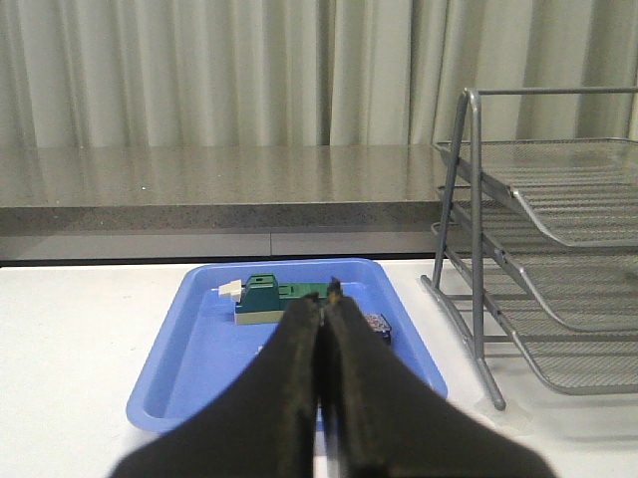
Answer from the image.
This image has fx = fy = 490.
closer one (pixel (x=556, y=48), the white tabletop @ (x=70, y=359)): The white tabletop @ (x=70, y=359).
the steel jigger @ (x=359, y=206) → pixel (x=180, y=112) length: Not in the image.
